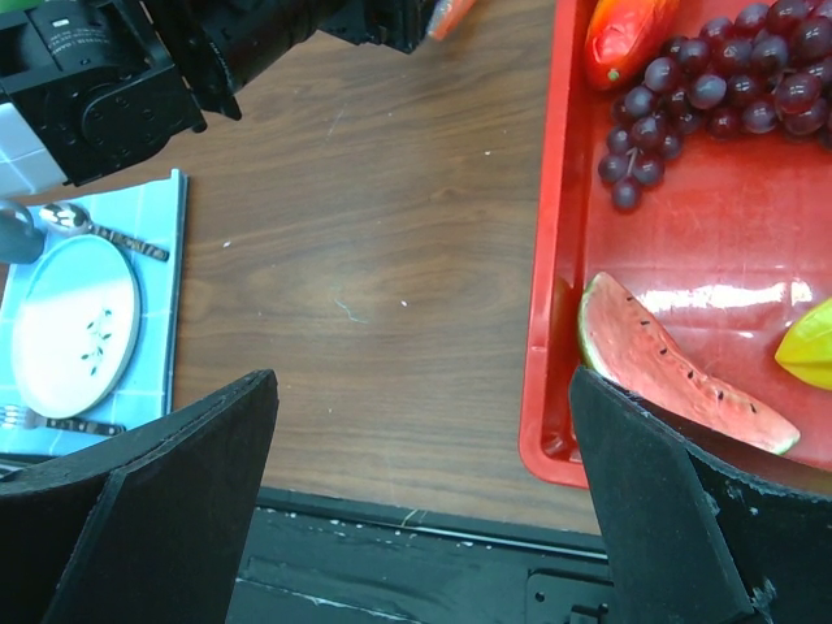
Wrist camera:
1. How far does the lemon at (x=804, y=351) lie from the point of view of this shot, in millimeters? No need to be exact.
roughly 277 millimetres
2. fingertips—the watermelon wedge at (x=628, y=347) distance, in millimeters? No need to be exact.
roughly 212 millimetres
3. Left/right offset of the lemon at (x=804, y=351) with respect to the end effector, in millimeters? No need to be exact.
208 millimetres right
